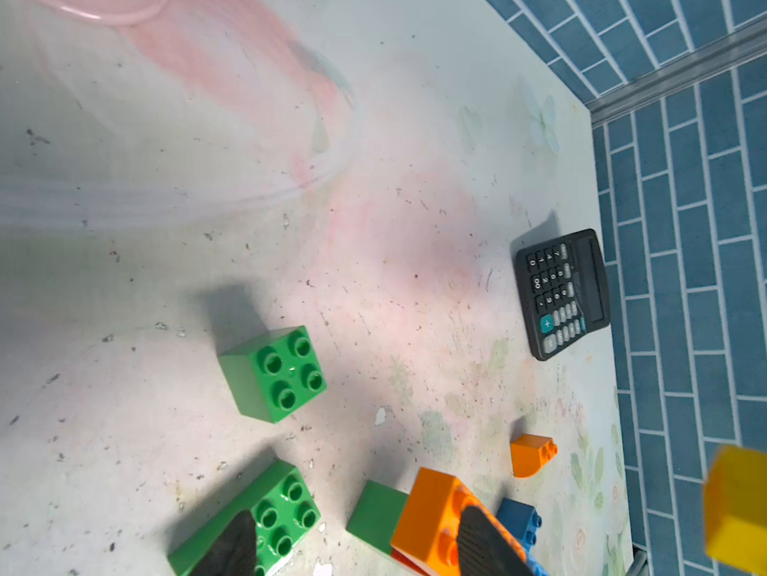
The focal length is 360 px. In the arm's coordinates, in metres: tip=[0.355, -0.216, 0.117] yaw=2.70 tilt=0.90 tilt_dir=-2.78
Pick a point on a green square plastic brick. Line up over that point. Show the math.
Green square plastic brick: at (272, 368)
Going straight down, the gripper lands at: (213, 445)
Gap right in the image ≈ 0.010 m
Gap up in the image ≈ 0.035 m
Image right, in the arm's axes = (cos(yaw), sin(yaw)) = (cos(2.70), sin(2.70)) = (-0.904, 0.427)
Image up, in the arm's axes = (-sin(yaw), cos(yaw)) = (-0.427, -0.904)
Move = gap right × image right + gap up × image up = 0.010 × (-0.904, 0.427) + 0.035 × (-0.427, -0.904) = (-0.024, -0.027) m
Goal = tip + move = (0.355, -0.216) + (-0.024, -0.027) = (0.331, -0.243) m
Length of the move = √((-0.024)² + (-0.027)²) = 0.036 m
Lined up already (within 0.02 m)? 0.036 ≥ 0.02, so no
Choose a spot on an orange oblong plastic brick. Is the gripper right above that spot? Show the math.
Orange oblong plastic brick: at (534, 450)
Going straight down, the gripper lands at: (213, 445)
Gap right in the image ≈ 0.289 m
Gap up in the image ≈ -0.040 m
Image right, in the arm's axes = (cos(yaw), sin(yaw)) = (cos(2.70), sin(2.70)) = (-0.904, 0.427)
Image up, in the arm's axes = (-sin(yaw), cos(yaw)) = (-0.427, -0.904)
Move = gap right × image right + gap up × image up = 0.289 × (-0.904, 0.427) + (-0.040) × (-0.427, -0.904) = (-0.244, 0.160) m
Goal = tip + move = (0.355, -0.216) + (-0.244, 0.160) = (0.111, -0.056) m
Length of the move = √((-0.244)² + 0.160²) = 0.292 m
Lined up (within 0.02 m)? 0.292 ≥ 0.02, so no
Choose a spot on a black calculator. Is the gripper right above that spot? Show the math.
Black calculator: at (558, 268)
Going straight down, the gripper lands at: (213, 445)
Gap right in the image ≈ 0.374 m
Gap up in the image ≈ 0.135 m
Image right, in the arm's axes = (cos(yaw), sin(yaw)) = (cos(2.70), sin(2.70)) = (-0.904, 0.427)
Image up, in the arm's axes = (-sin(yaw), cos(yaw)) = (-0.427, -0.904)
Move = gap right × image right + gap up × image up = 0.374 × (-0.904, 0.427) + 0.135 × (-0.427, -0.904) = (-0.396, 0.038) m
Goal = tip + move = (0.355, -0.216) + (-0.396, 0.038) = (-0.041, -0.178) m
Length of the move = √((-0.396)² + 0.038²) = 0.398 m
Lined up (within 0.02 m)? 0.398 ≥ 0.02, so no
